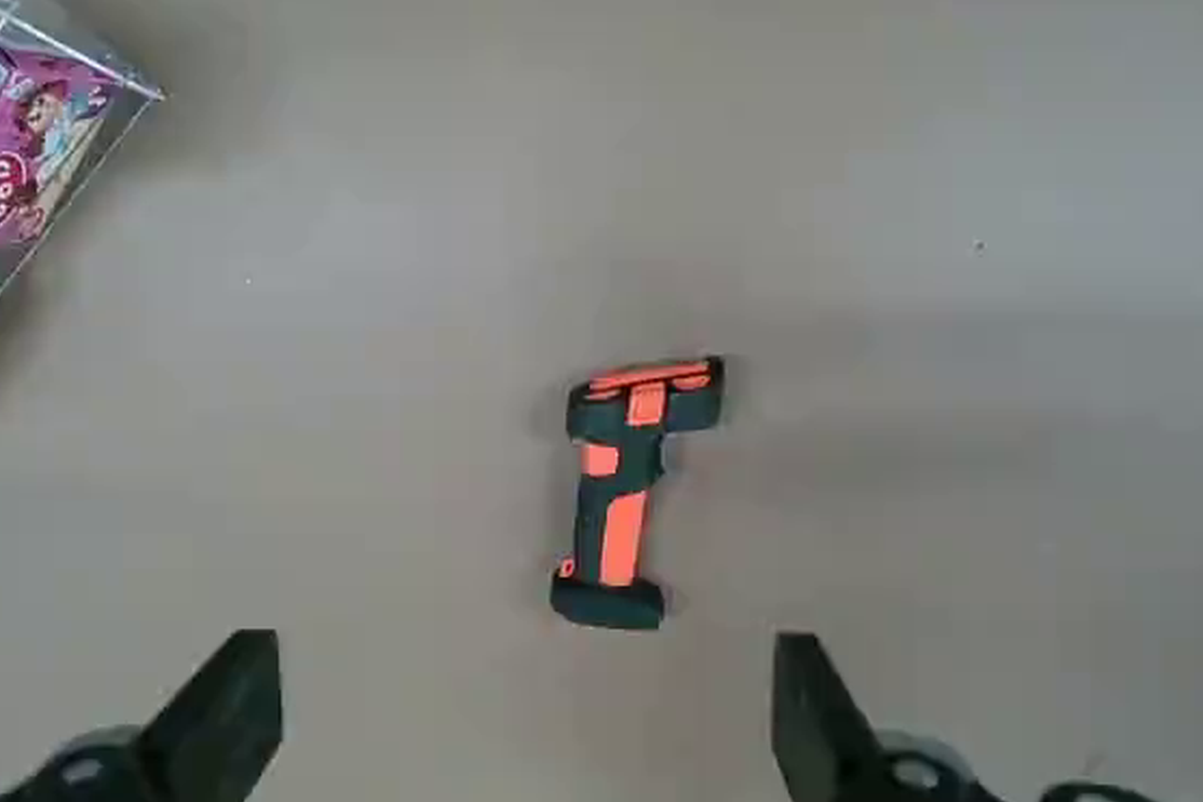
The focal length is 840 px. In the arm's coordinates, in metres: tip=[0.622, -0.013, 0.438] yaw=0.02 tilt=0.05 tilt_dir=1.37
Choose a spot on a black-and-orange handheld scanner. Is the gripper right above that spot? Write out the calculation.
Black-and-orange handheld scanner: at (623, 413)
Where the gripper would land: (567, 400)
Gap right in the picture ≈ 0.035 m
Gap up in the picture ≈ -0.008 m
Picture right, in the arm's axes = (cos(yaw), sin(yaw)) = (cos(0.02), sin(0.02)) = (1.000, 0.020)
Picture up, in the arm's axes = (-sin(yaw), cos(yaw)) = (-0.020, 1.000)
Move = gap right × picture right + gap up × picture up = 0.035 × (1.000, 0.020) + (-0.008) × (-0.020, 1.000) = (0.035, -0.007) m
New position = tip + move = (0.622, -0.013) + (0.035, -0.007) = (0.657, -0.020) m
Distance to move = √(0.035² + (-0.007)²) = 0.036 m
Lined up (within 0.02 m)? 0.036 ≥ 0.02, so no
